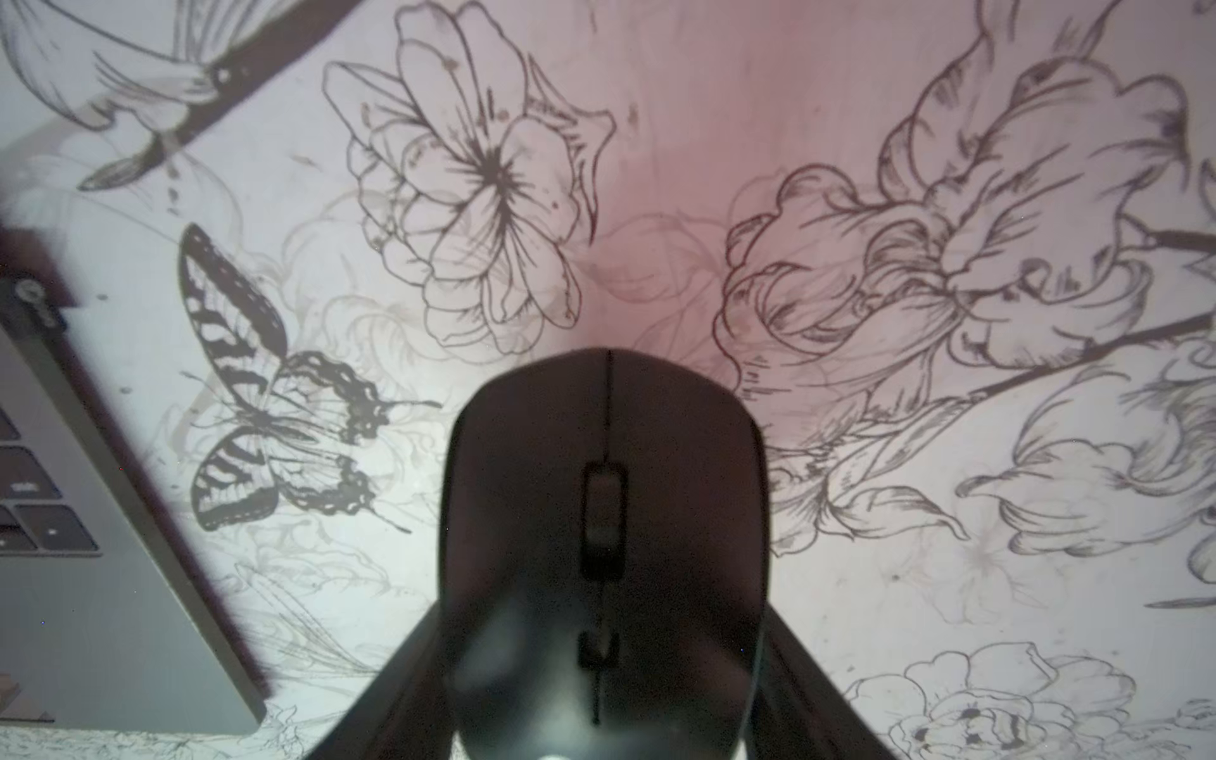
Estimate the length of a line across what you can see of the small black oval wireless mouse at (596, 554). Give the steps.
Real size ≈ 5.2 cm
Edge pixels: (440, 554), (767, 554)
Size in the image = 767 − 440 = 327 px
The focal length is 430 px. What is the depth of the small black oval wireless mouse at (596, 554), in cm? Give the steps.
Distance from the camera = focal length × real size / size in the image = 430 × 5.2 / 327 = 6.8 cm
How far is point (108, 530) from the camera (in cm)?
12.0
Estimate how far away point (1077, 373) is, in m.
0.099
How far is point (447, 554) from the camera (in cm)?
6.7
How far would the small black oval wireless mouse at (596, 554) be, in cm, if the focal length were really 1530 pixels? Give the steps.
Distance from the camera = focal length × real size / size in the image = 1530 × 5.2 / 327 = 24.3 cm
